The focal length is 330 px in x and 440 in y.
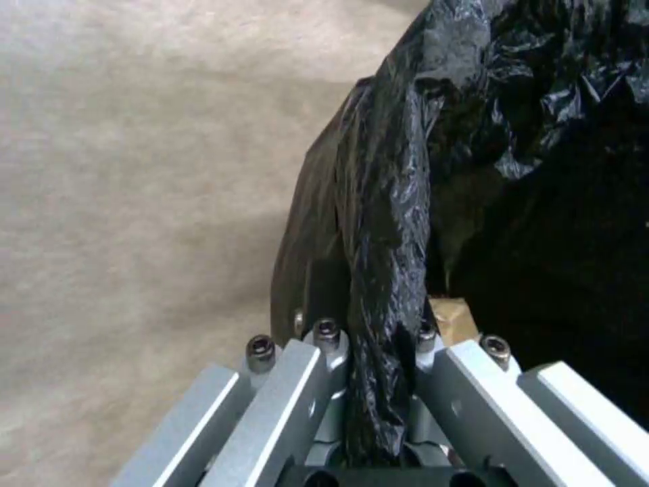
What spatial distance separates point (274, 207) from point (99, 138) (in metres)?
0.164

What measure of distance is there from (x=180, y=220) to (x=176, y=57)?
0.128 m

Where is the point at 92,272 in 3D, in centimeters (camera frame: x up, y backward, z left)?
(-1.5, -25.9, 18.3)

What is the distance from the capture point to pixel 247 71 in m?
0.379

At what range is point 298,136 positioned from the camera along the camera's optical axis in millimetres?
404

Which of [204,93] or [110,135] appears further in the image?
[204,93]

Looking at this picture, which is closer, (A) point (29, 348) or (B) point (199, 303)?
(A) point (29, 348)

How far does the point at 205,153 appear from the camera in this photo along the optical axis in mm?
331

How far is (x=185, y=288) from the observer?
0.297 meters

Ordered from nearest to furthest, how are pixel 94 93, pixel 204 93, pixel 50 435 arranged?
pixel 50 435
pixel 94 93
pixel 204 93

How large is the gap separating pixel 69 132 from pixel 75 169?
2.4 centimetres

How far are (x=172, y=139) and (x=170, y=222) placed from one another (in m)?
0.062

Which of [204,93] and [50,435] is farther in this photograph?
[204,93]

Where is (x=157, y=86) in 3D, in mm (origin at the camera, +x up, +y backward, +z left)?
(114, -316, 161)

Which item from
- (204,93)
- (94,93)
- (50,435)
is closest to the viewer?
(50,435)

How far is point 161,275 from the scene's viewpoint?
11.33 inches

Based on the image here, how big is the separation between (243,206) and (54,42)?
0.183 m

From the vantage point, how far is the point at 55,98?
266 millimetres

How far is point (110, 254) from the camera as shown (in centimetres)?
26.8

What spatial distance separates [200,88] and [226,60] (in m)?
0.044

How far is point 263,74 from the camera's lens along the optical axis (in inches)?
15.40

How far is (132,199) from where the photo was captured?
0.285 meters

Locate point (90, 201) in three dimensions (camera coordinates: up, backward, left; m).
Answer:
(0.027, -0.267, 0.191)
